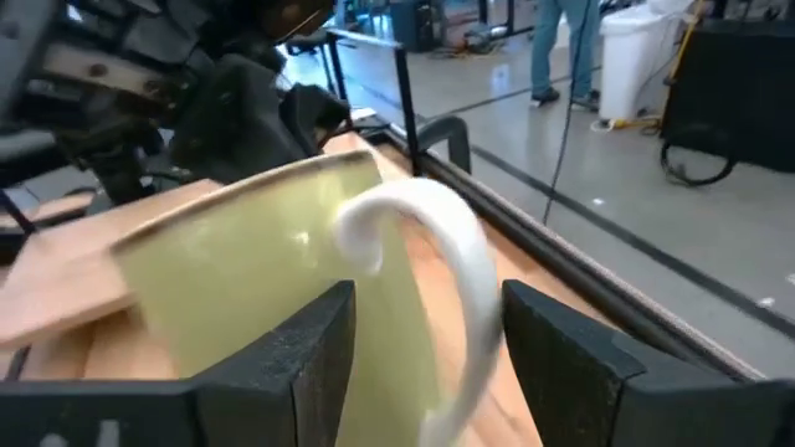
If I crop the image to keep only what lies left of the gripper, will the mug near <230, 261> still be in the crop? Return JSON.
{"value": "yes"}
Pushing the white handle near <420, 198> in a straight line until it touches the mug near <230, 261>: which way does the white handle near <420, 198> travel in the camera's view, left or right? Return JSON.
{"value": "left"}
